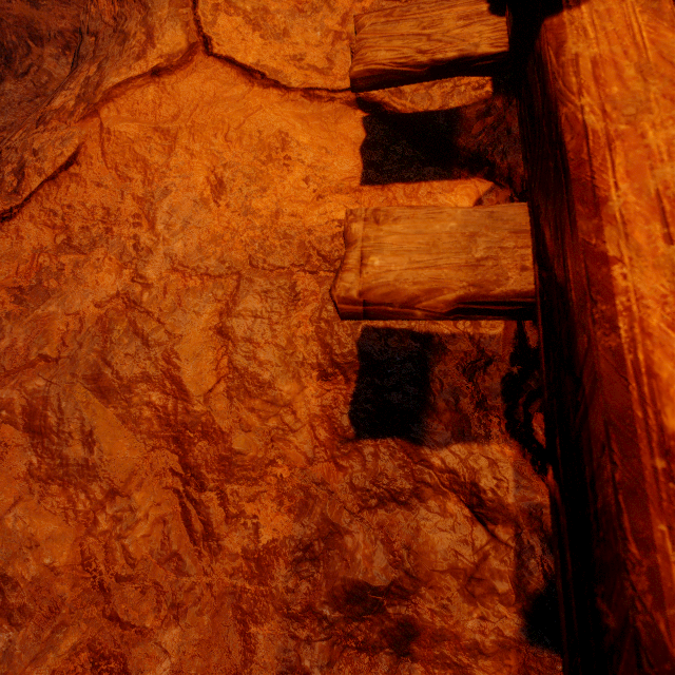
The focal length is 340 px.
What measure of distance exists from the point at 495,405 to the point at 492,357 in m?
0.14

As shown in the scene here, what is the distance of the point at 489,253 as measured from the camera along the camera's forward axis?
2.16ft

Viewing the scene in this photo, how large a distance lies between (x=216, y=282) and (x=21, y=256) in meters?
0.87

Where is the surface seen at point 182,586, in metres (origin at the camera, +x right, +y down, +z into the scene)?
(-0.46, 0.74, 1.00)

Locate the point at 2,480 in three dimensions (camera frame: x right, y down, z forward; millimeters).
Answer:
(-1045, 446, 1053)

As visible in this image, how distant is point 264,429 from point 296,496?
8.9 inches

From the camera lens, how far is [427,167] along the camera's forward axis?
3.86ft

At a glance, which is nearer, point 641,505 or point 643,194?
point 641,505

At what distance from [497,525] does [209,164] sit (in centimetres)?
155

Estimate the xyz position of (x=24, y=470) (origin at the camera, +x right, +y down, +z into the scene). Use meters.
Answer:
(-0.99, 0.42, 1.06)

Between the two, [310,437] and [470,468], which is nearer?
[470,468]

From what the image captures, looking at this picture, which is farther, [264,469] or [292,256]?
[292,256]

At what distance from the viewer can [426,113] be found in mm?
1229

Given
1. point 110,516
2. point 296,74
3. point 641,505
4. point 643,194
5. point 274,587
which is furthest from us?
point 296,74

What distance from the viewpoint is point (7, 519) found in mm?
1021

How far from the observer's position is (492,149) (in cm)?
113

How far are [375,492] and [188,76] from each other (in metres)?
1.75

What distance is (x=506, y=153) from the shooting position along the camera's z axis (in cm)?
110

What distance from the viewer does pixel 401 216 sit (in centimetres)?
73

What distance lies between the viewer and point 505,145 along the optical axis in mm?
1111

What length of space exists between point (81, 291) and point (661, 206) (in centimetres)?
160

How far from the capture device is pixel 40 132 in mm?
1524

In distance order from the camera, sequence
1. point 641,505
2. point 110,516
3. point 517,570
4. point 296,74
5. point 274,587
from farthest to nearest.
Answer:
1. point 296,74
2. point 110,516
3. point 274,587
4. point 517,570
5. point 641,505
